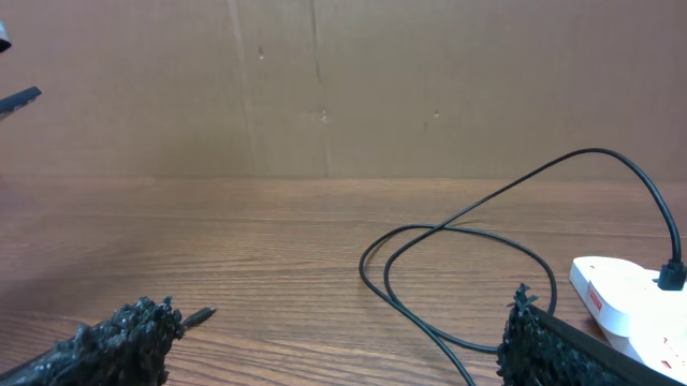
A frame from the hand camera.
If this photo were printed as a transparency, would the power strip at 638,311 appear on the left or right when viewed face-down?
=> Left.
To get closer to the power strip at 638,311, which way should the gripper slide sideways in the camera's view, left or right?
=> Right.
